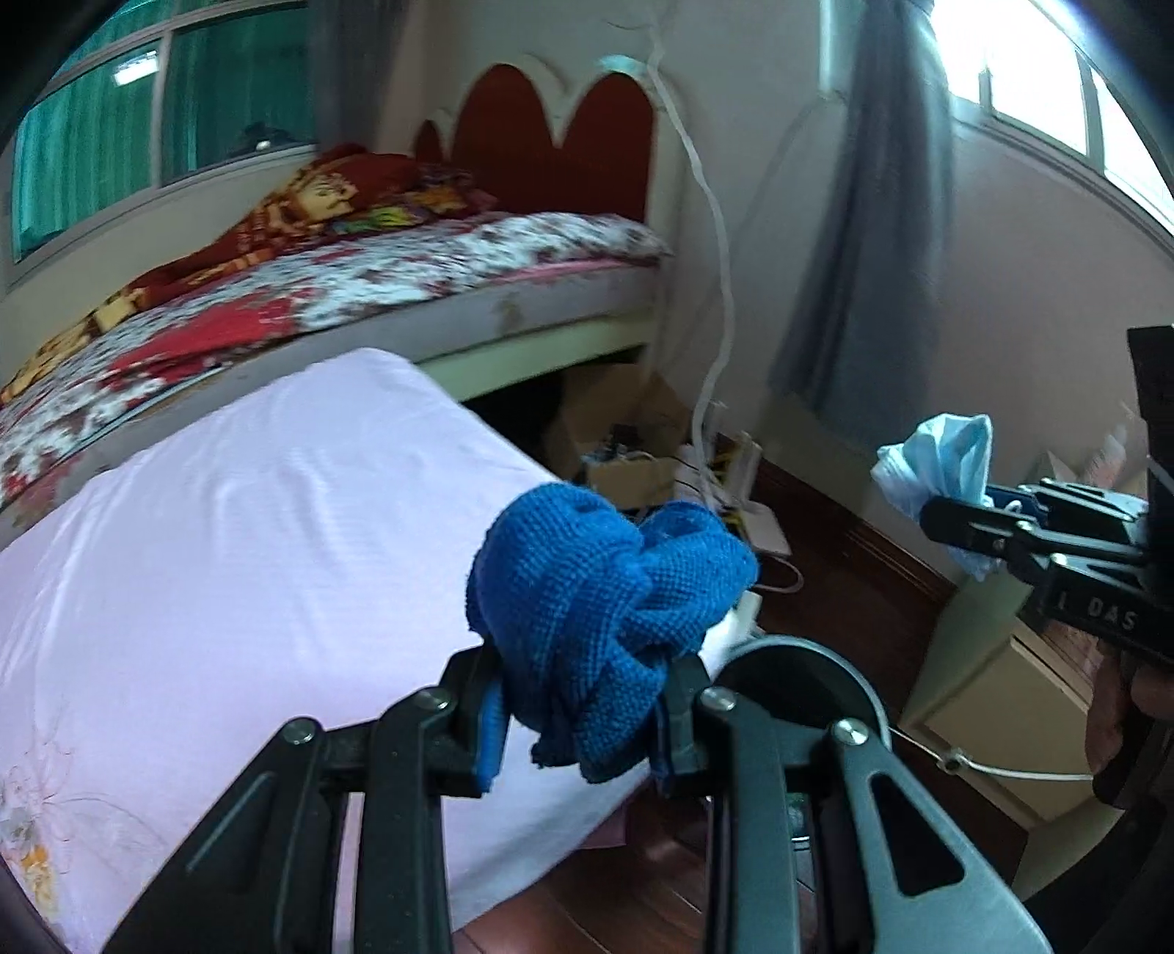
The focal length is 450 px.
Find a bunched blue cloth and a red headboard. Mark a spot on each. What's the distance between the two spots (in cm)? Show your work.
Bunched blue cloth: pixel (610, 580), depth ~ 8.1 cm
Red headboard: pixel (558, 140), depth ~ 92.5 cm
Gap across the image ~ 99.4 cm
Depth gap = 92.5 - 8.1 = 84.4 cm
Straight-line distance = sqrt(gap across the image**2 + depth gap**2) = sqrt(99.4**2 + 84.4**2) = 130.4 cm
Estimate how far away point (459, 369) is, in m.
0.722
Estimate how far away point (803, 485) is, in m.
0.945
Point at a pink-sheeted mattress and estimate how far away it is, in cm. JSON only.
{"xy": [243, 528], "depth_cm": 27.0}
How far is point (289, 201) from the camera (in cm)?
100.5
